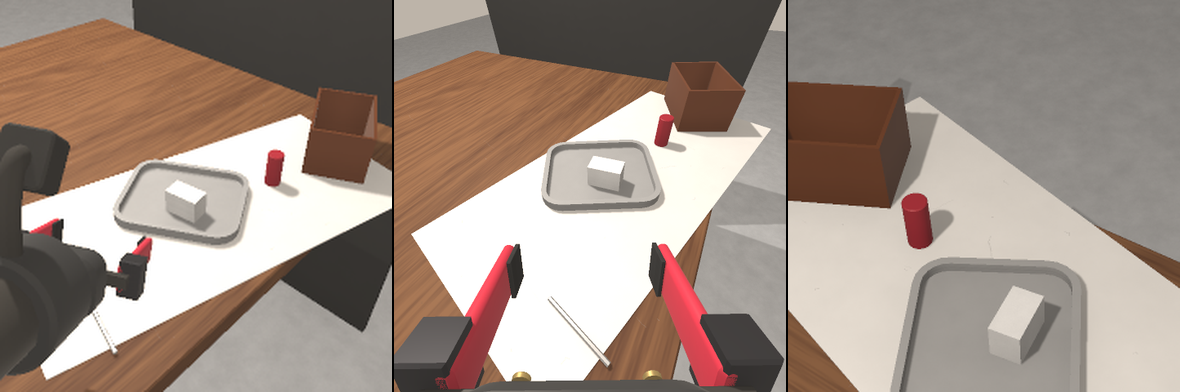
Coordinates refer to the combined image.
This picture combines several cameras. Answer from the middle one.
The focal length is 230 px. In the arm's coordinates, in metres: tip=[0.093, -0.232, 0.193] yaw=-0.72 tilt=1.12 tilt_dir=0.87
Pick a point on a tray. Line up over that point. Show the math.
Tray: pixel (573, 179)
Going straight down, the gripper lands at: (590, 319)
Gap right in the image ≈ -0.021 m
Gap up in the image ≈ 0.192 m
Image right, in the arm's axes = (cos(yaw), sin(yaw)) = (cos(-0.72), sin(-0.72)) = (0.752, -0.659)
Image up, in the arm's axes = (-sin(yaw), cos(yaw)) = (0.659, 0.752)
Move = gap right × image right + gap up × image up = -0.021 × (0.752, -0.659) + 0.192 × (0.659, 0.752) = (0.111, 0.158) m
Target = tip + move = (0.093, -0.232) + (0.111, 0.158) = (0.204, -0.074) m
Length of the move = √(0.111² + 0.158²) = 0.193 m
Lined up already (within 0.02 m)? 0.193 ≥ 0.02, so no
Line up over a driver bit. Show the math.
Driver bit: pixel (579, 332)
Going straight down, the gripper lands at: (590, 319)
Gap right in the image ≈ -0.009 m
Gap up in the image ≈ -0.012 m
Image right, in the arm's axes = (cos(yaw), sin(yaw)) = (cos(-0.72), sin(-0.72)) = (0.752, -0.659)
Image up, in the arm's axes = (-sin(yaw), cos(yaw)) = (0.659, 0.752)
Move = gap right × image right + gap up × image up = -0.009 × (0.752, -0.659) + (-0.012) × (0.659, 0.752) = (-0.015, -0.003) m
Target = tip + move = (0.093, -0.232) + (-0.015, -0.003) = (0.078, -0.235) m
Length of the move = √((-0.015)² + (-0.003)²) = 0.015 m
Lined up already (within 0.02 m)? 0.015 < 0.02, so yes
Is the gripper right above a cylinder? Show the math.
Cylinder: pixel (664, 130)
Going straight down, the gripper lands at: (590, 319)
Gap right in the image ≈ 0.126 m
Gap up in the image ≈ 0.273 m
Image right, in the arm's axes = (cos(yaw), sin(yaw)) = (cos(-0.72), sin(-0.72)) = (0.752, -0.659)
Image up, in the arm's axes = (-sin(yaw), cos(yaw)) = (0.659, 0.752)
Move = gap right × image right + gap up × image up = 0.126 × (0.752, -0.659) + 0.273 × (0.659, 0.752) = (0.275, 0.122) m
Target = tip + move = (0.093, -0.232) + (0.275, 0.122) = (0.368, -0.110) m
Length of the move = √(0.275² + 0.122²) = 0.301 m
Lined up (within 0.02 m)? 0.301 ≥ 0.02, so no
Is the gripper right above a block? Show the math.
Block: pixel (606, 173)
Going straight down, the gripper lands at: (590, 319)
Gap right in the image ≈ 0.025 m
Gap up in the image ≈ 0.172 m
Image right, in the arm's axes = (cos(yaw), sin(yaw)) = (cos(-0.72), sin(-0.72)) = (0.752, -0.659)
Image up, in the arm's axes = (-sin(yaw), cos(yaw)) = (0.659, 0.752)
Move = gap right × image right + gap up × image up = 0.025 × (0.752, -0.659) + 0.172 × (0.659, 0.752) = (0.132, 0.113) m
Target = tip + move = (0.093, -0.232) + (0.132, 0.113) = (0.225, -0.119) m
Length of the move = √(0.132² + 0.113²) = 0.174 m
Lined up (within 0.02 m)? 0.174 ≥ 0.02, so no
